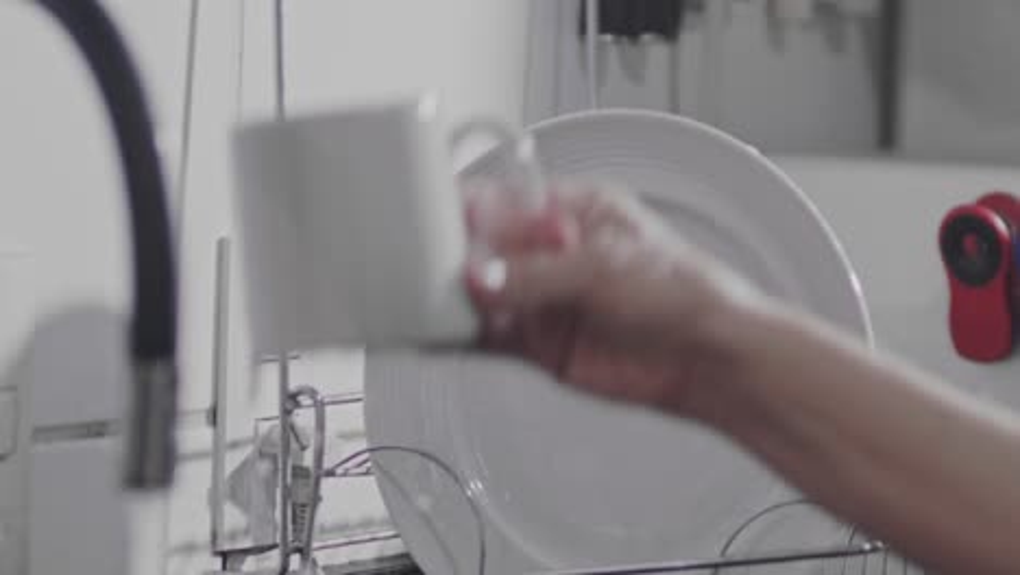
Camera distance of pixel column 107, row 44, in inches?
The camera is 26.3 inches from pixel column 107, row 44.
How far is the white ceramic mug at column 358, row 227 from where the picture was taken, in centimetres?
Around 74.4 centimetres.
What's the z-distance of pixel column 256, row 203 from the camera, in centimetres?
Somewhere near 77.1 centimetres.
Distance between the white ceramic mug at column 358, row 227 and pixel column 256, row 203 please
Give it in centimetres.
Just about 4.9 centimetres.
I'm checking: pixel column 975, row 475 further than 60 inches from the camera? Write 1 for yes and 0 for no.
0
